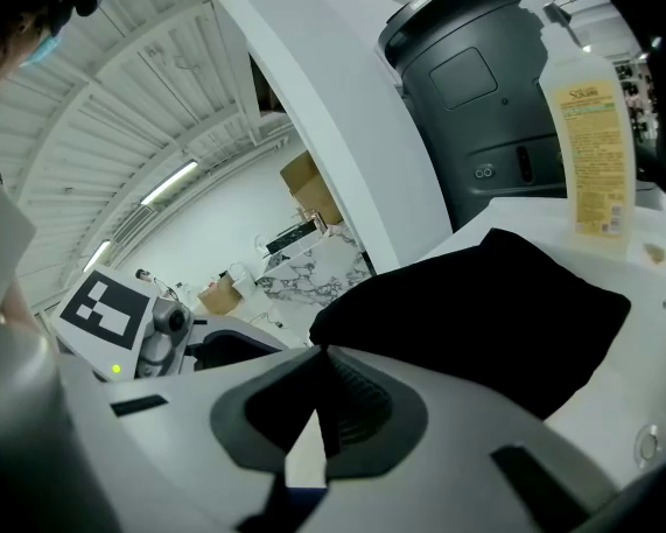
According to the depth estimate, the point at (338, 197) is 1.4m from the camera.
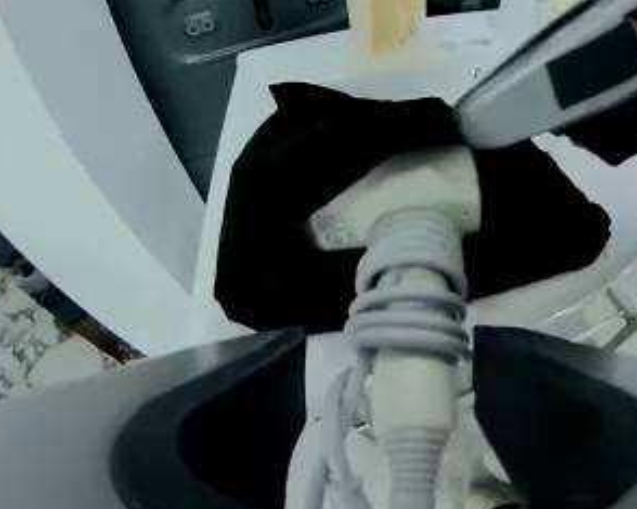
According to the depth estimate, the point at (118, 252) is 0.5m from the camera.
